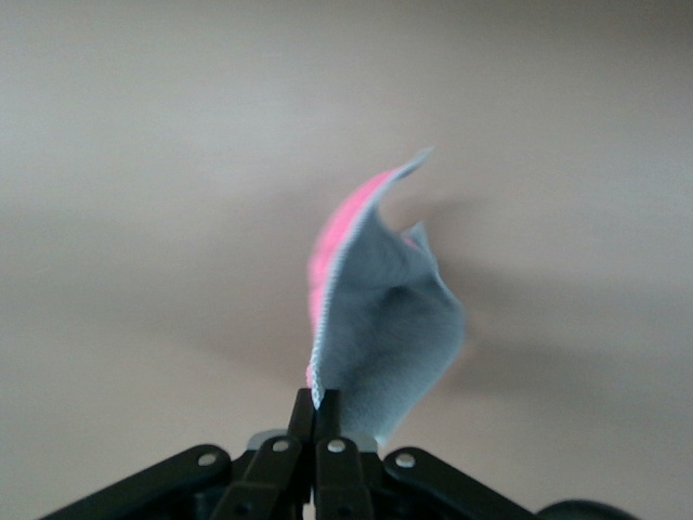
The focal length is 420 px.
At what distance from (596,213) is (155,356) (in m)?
0.476

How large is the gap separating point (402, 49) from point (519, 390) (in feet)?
1.134

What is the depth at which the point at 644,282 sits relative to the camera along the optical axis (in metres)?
0.382

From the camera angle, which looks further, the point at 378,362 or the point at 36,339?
the point at 36,339

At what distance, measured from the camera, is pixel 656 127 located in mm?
365

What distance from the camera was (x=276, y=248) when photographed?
0.430 m

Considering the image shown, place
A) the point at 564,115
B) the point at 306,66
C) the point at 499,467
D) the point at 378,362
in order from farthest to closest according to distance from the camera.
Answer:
1. the point at 499,467
2. the point at 306,66
3. the point at 564,115
4. the point at 378,362

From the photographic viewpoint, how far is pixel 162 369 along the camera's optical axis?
46.8cm

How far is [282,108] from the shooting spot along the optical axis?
0.408 metres

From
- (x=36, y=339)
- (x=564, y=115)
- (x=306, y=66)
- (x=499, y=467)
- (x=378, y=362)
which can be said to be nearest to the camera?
(x=378, y=362)

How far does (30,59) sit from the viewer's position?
435 millimetres

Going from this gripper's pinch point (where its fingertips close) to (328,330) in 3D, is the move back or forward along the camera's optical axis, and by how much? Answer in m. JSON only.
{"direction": "forward", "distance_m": 0.026}

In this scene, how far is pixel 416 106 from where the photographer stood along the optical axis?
0.389 m

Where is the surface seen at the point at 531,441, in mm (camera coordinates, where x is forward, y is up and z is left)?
(418, -181, -183)

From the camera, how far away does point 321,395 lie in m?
0.149

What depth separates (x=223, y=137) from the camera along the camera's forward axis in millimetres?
421

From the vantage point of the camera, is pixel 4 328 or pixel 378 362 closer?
pixel 378 362

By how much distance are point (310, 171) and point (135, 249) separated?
0.690ft

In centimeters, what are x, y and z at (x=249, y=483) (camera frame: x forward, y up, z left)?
(9.6, -5.1, 2.3)

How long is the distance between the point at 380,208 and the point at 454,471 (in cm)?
31.9

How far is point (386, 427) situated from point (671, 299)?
330 millimetres

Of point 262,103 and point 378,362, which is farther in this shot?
point 262,103

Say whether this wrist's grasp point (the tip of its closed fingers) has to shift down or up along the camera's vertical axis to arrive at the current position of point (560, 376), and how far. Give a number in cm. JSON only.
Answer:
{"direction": "down", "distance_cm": 5.2}

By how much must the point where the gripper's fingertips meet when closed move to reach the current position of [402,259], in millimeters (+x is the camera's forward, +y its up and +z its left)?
(142, 61, -49)

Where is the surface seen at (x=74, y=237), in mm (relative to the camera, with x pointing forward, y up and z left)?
(459, 26, 304)

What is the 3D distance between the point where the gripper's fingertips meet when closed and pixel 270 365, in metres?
0.299

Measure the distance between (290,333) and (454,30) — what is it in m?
0.330
